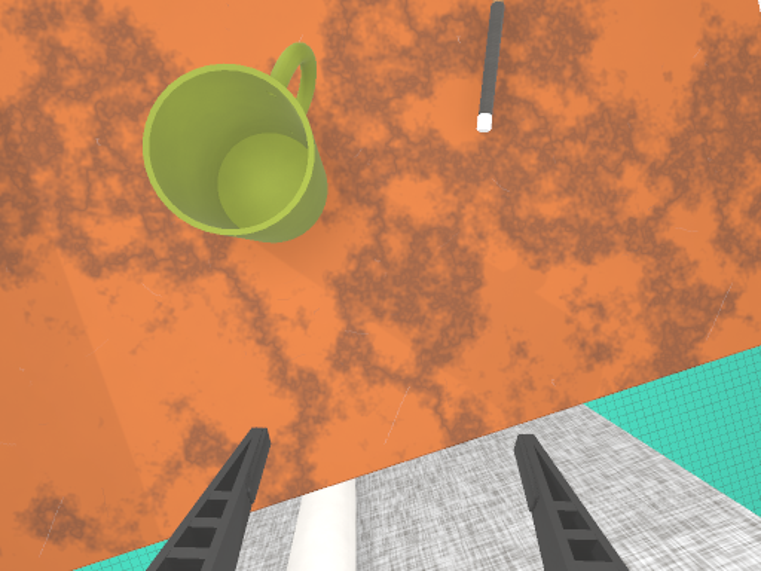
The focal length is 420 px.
Are the gripper fingertips closer than 10 centimeters to the mug located at (x=238, y=149)? Reply YES or NO.
Answer:
NO
Are the gripper fingertips closer than 10 centimeters to the pencil located at (x=491, y=66)? Reply YES or NO.
Answer:
NO
Are the gripper fingertips closer than 30 centimeters to the point at (x=659, y=39)? Reply YES or NO.
Answer:
NO
Are the gripper fingertips closer than 15 centimeters to the point at (x=26, y=219)? Reply YES or NO.
Answer:
NO
